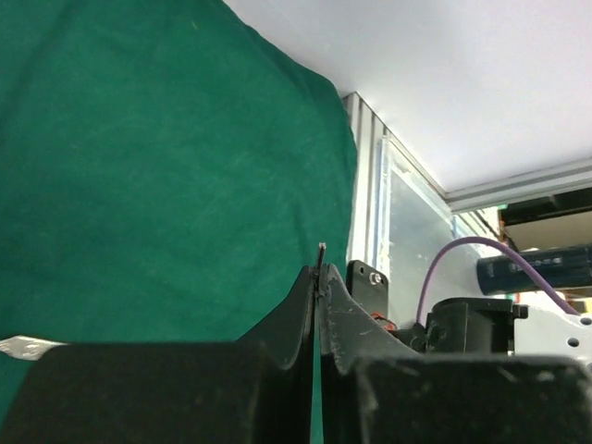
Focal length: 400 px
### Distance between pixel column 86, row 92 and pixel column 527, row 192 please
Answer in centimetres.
approx 60.4 cm

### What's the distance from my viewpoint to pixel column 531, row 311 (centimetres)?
It's about 29.0 cm away.

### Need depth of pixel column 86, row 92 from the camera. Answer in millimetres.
About 240 mm from the camera.

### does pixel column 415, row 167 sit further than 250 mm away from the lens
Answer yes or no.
Yes.

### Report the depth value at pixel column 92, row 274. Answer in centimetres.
That's 22.3 cm.

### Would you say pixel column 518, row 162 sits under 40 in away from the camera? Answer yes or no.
Yes.

